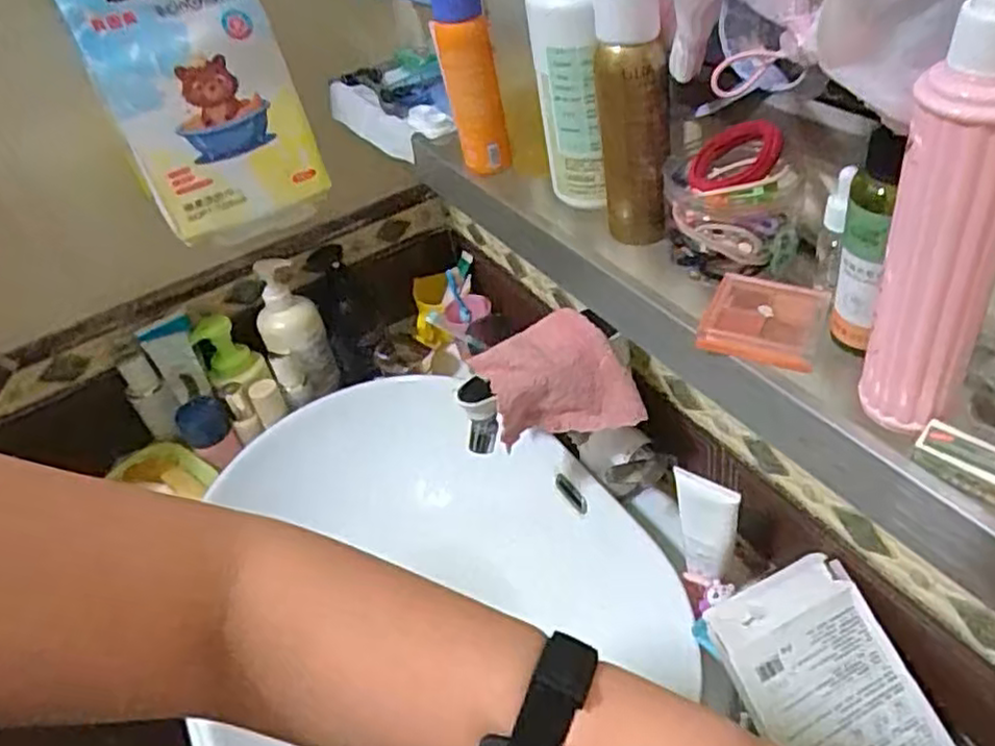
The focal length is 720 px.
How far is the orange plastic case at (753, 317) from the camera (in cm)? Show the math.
Edges: (701, 315), (816, 342)
True size ≈ 6.5 cm
Apparent size = √((816 - 701)² + (342 - 315)²) = 118 px
Distance = focal length × true size / apparent size = 720 × 6.5 / 118 = 39.7 cm
